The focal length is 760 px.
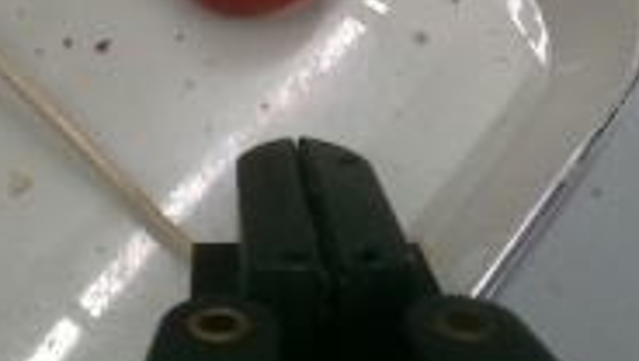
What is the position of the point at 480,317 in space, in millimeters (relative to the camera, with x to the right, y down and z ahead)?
(15, 13, 73)

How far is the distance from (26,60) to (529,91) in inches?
3.28

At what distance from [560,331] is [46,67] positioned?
0.090 m

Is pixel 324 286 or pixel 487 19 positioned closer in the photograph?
pixel 324 286

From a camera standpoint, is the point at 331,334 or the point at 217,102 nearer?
the point at 331,334

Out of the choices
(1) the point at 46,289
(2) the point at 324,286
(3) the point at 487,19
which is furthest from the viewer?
(3) the point at 487,19

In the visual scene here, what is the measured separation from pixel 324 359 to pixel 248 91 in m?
0.055

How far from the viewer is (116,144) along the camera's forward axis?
0.115 metres

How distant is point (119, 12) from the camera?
12.4 cm

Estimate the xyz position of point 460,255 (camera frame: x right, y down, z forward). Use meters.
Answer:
(0.020, 0.011, 0.115)

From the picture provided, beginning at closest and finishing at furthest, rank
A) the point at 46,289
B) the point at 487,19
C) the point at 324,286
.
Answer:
1. the point at 324,286
2. the point at 46,289
3. the point at 487,19

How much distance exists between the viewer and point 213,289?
0.263 feet

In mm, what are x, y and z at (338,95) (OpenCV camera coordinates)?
(3, -14, 125)

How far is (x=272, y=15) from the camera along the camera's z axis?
0.128 m

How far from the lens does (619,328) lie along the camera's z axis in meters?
0.122

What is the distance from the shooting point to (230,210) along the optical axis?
0.376ft

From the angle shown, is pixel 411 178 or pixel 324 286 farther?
pixel 411 178

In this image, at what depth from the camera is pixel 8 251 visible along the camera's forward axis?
106 mm

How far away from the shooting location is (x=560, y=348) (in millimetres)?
119

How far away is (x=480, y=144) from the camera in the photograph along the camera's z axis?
0.414 ft

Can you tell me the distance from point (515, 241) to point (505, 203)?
0.014 m

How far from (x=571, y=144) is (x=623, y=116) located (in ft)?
0.088

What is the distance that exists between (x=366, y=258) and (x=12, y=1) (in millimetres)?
80
